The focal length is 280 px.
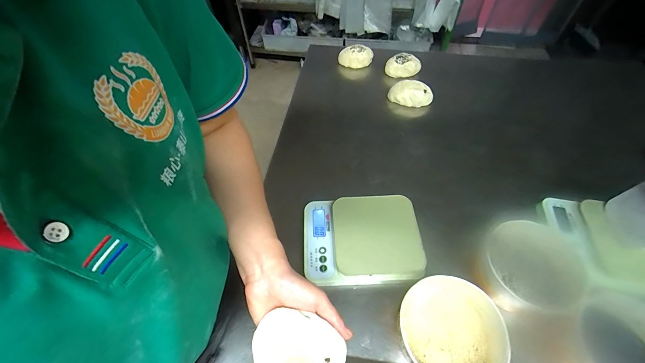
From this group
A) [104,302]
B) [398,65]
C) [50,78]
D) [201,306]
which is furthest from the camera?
[398,65]

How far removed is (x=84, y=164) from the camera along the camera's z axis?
0.500 ft

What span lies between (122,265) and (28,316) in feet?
0.142

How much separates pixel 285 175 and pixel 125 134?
0.685 meters

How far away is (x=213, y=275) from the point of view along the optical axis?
0.281 meters

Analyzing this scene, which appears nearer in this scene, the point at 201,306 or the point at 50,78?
the point at 50,78

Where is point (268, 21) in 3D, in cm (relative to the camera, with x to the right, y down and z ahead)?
(-40.4, -120.6, 208.7)

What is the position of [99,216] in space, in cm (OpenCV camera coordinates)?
(-12.9, 2.0, 15.9)

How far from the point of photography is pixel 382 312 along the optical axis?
0.418 m

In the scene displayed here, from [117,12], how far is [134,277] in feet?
0.535

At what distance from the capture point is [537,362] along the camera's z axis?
0.384 m

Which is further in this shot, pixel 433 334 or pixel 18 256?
pixel 433 334

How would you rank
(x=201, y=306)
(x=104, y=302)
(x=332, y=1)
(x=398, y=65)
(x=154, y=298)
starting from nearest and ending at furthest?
(x=104, y=302)
(x=154, y=298)
(x=201, y=306)
(x=398, y=65)
(x=332, y=1)

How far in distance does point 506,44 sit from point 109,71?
278.0 centimetres

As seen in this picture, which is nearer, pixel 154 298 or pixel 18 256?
pixel 18 256

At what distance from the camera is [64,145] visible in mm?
145

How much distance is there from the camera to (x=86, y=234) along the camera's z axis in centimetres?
15.5

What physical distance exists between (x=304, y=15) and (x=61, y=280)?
93.17 inches

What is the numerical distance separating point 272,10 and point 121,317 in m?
2.381

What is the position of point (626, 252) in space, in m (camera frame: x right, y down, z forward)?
(0.495, 0.115, 0.450)

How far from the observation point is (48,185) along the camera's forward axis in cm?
14.2

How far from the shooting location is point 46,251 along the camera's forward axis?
13.9 centimetres

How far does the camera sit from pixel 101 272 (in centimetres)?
16.2
